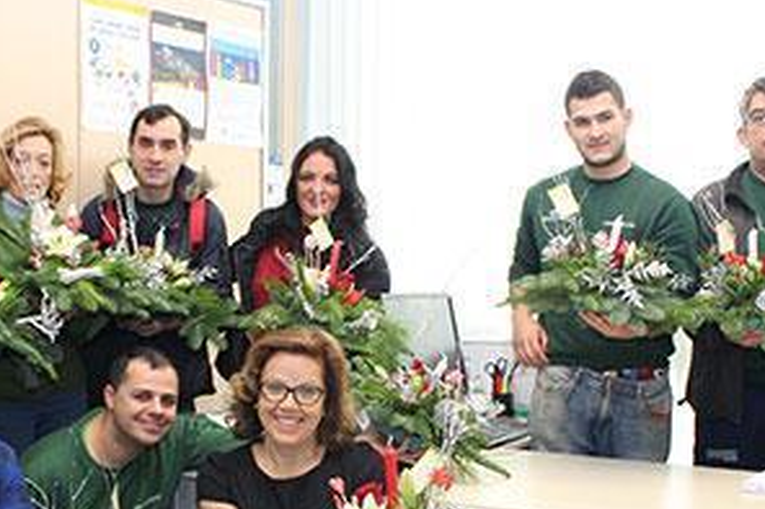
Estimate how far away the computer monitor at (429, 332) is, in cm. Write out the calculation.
Edge pixels: (384, 306), (454, 306)
True size ~ 24.9 cm
Size in pixels = 454 - 384 = 70 px
Focal length ~ 1320 px
Depth = focal length * true size / size in pixels = 1320 * 24.9 / 70 = 469.5 cm
